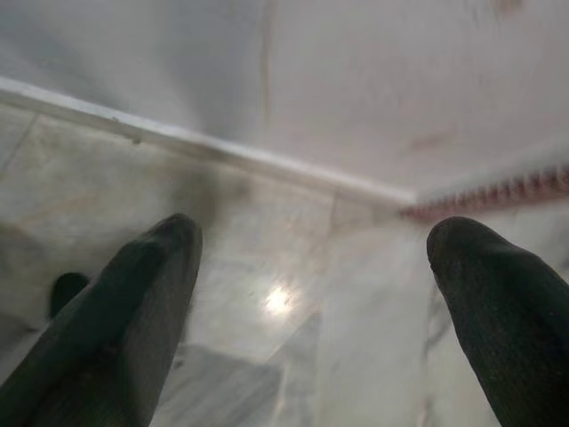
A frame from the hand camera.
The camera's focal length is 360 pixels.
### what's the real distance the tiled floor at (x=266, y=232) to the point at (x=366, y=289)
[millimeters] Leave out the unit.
224

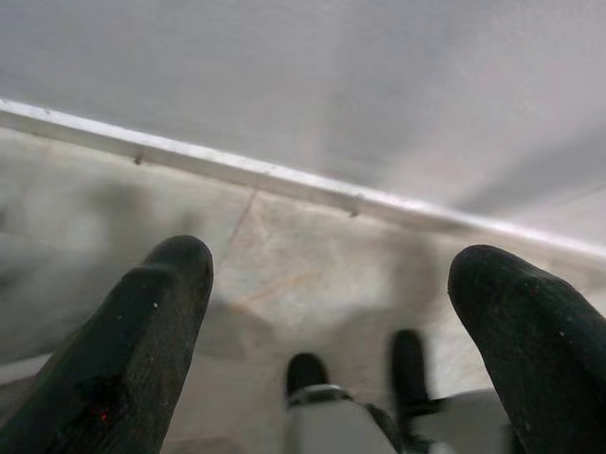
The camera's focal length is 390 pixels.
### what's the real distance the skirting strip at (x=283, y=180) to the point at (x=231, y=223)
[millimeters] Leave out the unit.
128

